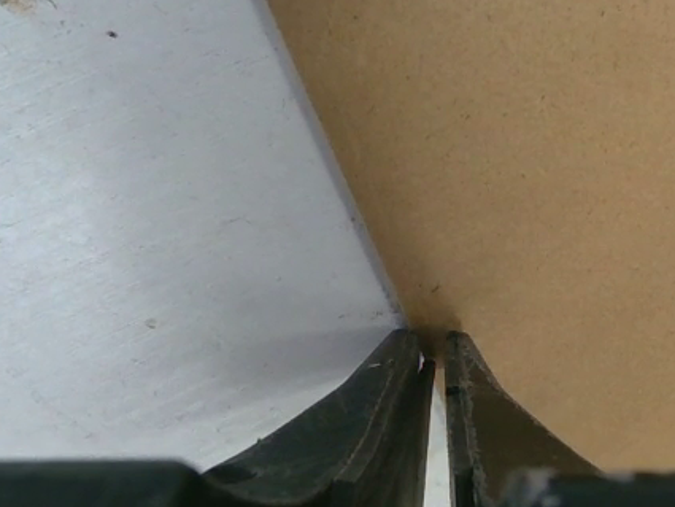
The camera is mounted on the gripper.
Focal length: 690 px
(1) In terms of depth, which comes first from the camera: the surface at column 442, row 51 or the surface at column 177, row 331?
Solution: The surface at column 442, row 51
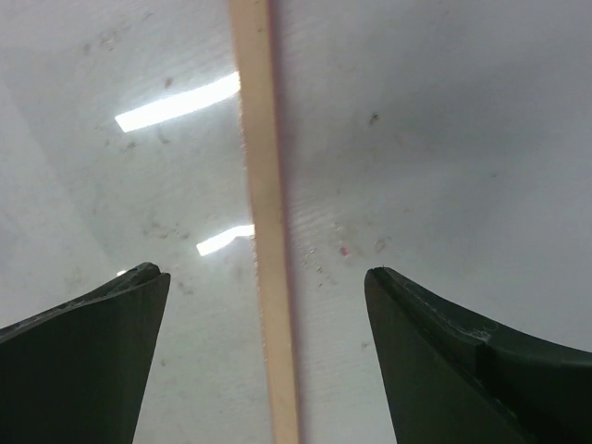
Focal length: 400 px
(2) In terms of depth, which comes first from the camera: the surface at column 105, row 336 or the surface at column 331, row 32?
Solution: The surface at column 105, row 336
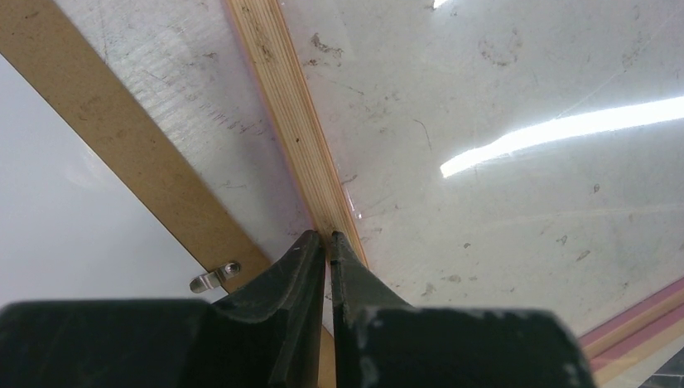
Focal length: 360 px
(3) In terms of depth, which comes first from the camera: the surface at column 320, row 268 or the surface at column 266, row 165?
Solution: The surface at column 320, row 268
